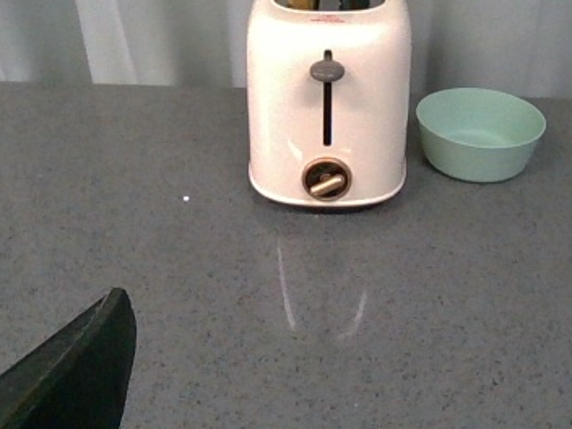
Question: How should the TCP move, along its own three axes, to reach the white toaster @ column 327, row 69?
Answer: 1.0 cm left; 8.7 cm down; 34.4 cm forward.

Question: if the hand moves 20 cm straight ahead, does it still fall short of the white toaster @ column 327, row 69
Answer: Yes.

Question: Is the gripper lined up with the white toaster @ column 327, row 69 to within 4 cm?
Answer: No.

